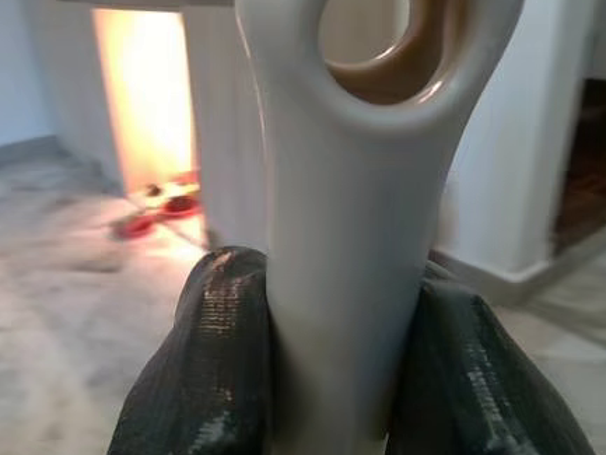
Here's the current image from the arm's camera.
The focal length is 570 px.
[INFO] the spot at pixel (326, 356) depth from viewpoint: 0.073 m
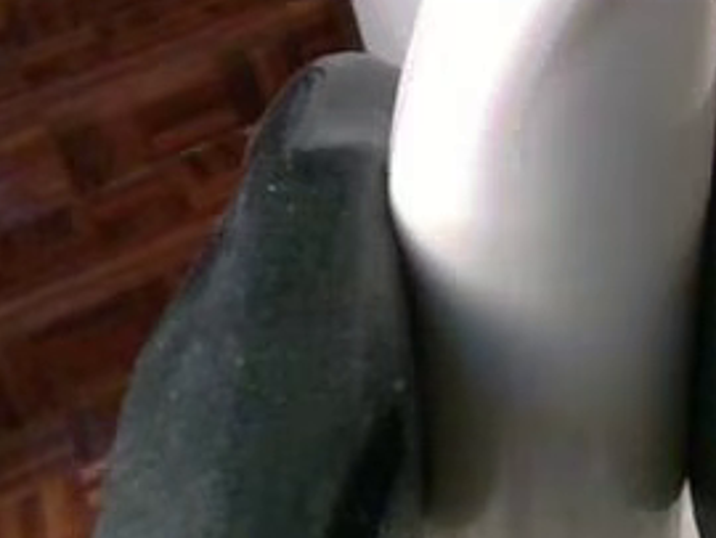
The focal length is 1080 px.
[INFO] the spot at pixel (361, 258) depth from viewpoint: 0.065 m
